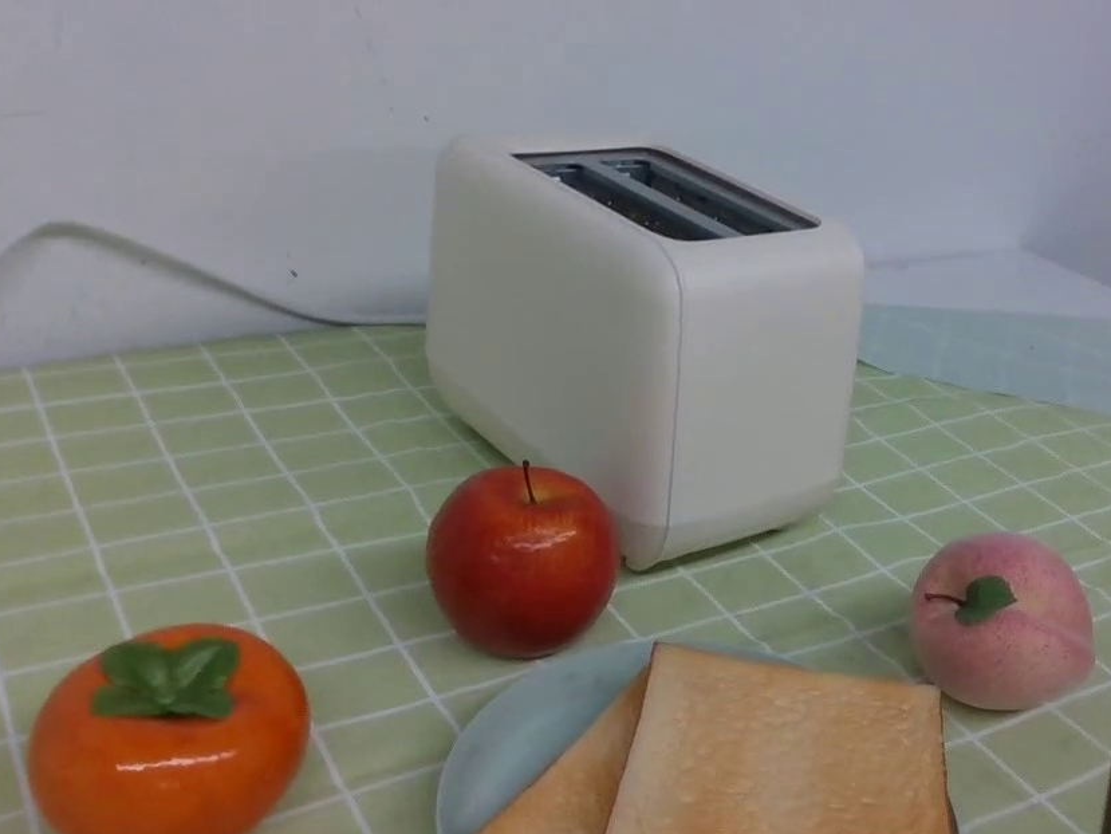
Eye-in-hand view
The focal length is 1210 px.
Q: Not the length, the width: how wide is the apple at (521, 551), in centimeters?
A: 7.7 cm
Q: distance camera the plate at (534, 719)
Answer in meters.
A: 0.468 m
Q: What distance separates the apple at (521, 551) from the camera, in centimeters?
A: 47.3 cm
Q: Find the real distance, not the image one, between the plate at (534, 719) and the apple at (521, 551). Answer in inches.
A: 2.6 in
